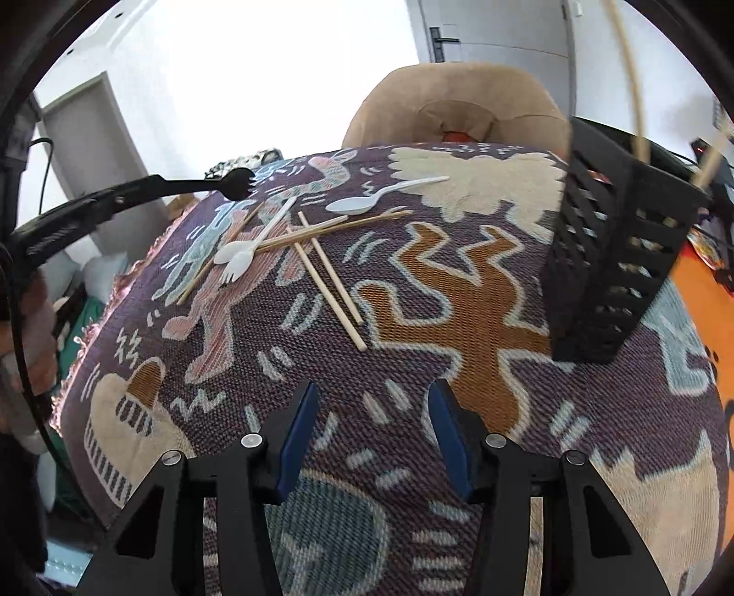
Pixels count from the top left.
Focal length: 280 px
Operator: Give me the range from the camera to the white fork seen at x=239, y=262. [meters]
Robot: 0.240m.
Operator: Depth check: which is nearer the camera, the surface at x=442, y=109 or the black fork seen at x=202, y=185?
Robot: The black fork seen at x=202, y=185.
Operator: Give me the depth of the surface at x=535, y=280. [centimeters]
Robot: 18.4cm.
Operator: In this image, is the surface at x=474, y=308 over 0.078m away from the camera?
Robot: Yes.
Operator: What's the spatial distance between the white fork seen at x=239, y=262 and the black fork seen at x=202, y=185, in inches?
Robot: 3.3in.
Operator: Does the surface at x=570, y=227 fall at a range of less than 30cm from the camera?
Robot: Yes.
